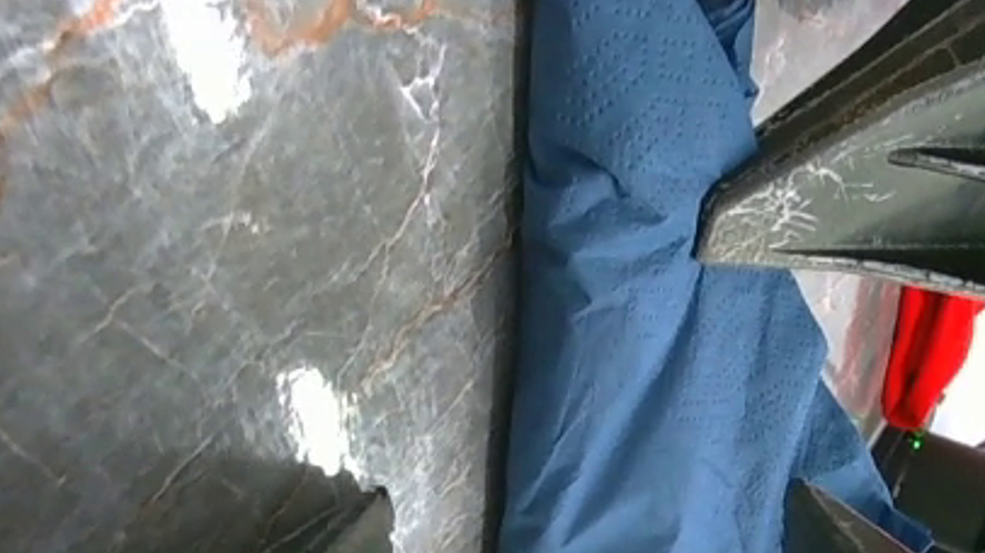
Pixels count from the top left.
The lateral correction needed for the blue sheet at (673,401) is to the right.
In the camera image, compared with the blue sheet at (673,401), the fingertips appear lower.
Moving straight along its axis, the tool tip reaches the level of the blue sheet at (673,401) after 3.2 centimetres.
